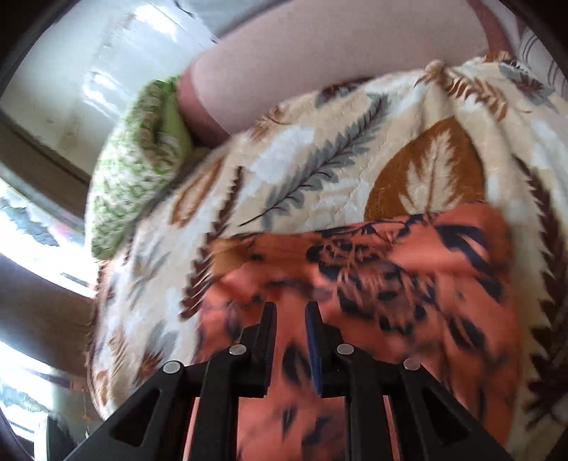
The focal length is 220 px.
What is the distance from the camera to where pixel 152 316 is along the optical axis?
295mm

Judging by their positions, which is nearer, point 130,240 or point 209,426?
point 209,426

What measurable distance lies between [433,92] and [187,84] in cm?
49.7

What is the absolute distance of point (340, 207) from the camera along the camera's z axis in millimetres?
195

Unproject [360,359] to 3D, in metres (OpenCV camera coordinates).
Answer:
(0.027, 0.040, 0.070)

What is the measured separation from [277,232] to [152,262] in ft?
0.937

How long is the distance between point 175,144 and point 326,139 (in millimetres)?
332

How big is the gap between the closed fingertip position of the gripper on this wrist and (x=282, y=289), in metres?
0.021

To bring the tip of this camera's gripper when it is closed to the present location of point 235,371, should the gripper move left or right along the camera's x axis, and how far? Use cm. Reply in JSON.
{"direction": "left", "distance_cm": 2.0}

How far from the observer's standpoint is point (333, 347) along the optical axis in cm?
8.0

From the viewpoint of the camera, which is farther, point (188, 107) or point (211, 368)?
point (188, 107)

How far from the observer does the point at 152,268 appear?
0.351 meters

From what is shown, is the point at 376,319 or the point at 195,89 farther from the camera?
the point at 195,89

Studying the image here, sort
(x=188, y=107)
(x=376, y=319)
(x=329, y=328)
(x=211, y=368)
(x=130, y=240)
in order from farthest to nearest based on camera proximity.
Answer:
(x=130, y=240)
(x=188, y=107)
(x=376, y=319)
(x=329, y=328)
(x=211, y=368)

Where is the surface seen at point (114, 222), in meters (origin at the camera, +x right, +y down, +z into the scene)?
(-0.465, -0.075, 0.445)

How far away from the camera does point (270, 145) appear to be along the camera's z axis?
11.80 inches

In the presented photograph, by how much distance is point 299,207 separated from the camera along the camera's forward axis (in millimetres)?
222

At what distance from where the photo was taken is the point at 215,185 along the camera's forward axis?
0.338 meters

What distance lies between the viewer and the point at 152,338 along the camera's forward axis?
0.275m

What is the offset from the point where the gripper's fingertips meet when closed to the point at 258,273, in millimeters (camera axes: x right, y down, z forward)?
(-23, -19, 28)

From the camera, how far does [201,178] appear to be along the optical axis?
1.255 ft

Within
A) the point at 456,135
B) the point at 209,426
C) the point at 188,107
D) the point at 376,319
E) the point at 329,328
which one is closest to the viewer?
the point at 209,426

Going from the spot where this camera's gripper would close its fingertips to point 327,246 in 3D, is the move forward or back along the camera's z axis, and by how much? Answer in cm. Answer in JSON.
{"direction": "forward", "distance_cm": 3.6}

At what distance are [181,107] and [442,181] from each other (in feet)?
1.805

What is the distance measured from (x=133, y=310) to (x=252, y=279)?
1.150 feet

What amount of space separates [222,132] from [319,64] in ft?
0.850

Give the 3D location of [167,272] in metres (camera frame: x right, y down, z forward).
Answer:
(-0.197, 0.036, 0.317)
